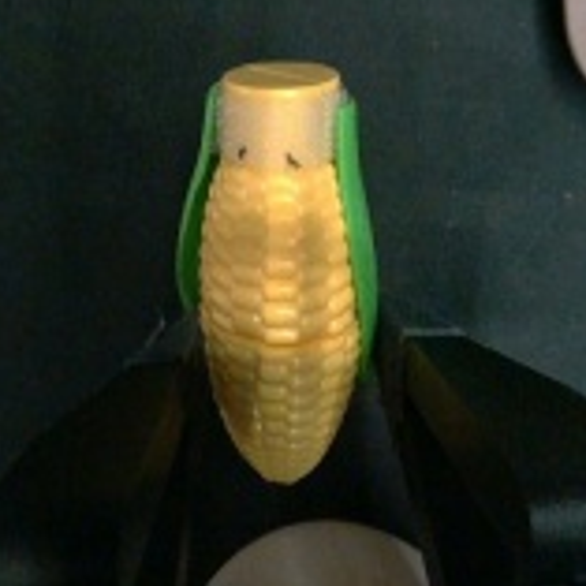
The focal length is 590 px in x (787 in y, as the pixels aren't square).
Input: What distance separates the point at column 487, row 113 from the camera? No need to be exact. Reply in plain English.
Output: Around 158 millimeters.
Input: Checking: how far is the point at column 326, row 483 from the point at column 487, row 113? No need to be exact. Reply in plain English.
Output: About 90 millimeters.
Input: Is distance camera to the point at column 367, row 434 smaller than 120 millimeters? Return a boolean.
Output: false
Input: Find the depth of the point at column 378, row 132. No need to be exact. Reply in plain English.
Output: Looks like 161 millimeters.
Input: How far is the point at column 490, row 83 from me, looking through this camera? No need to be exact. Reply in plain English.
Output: Around 157 millimeters.
